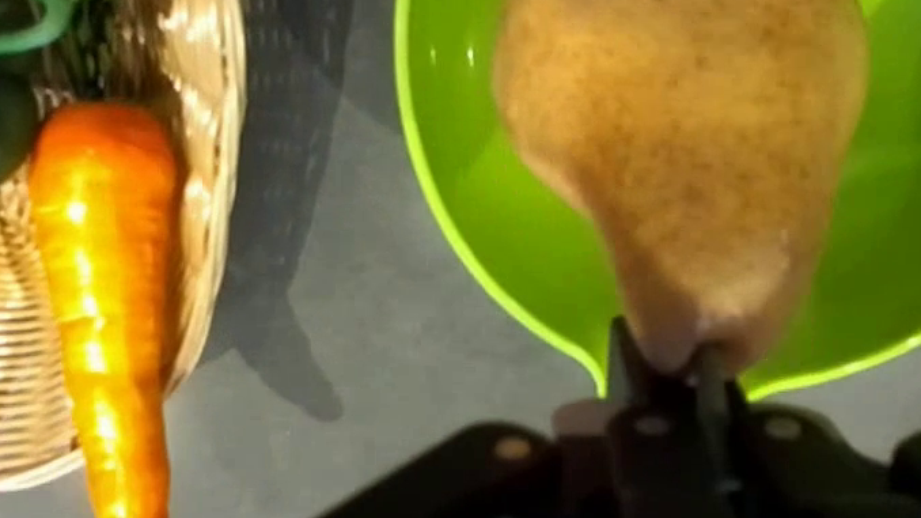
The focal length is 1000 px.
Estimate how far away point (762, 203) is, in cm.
14.3
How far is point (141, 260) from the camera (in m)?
0.261
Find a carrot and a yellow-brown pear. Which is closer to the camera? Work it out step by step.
Carrot: at (101, 180), depth ≈ 25.4 cm
Yellow-brown pear: at (681, 34), depth ≈ 14.8 cm
Comparison: 14.8 < 25.4
Closer: yellow-brown pear
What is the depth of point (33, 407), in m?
0.306
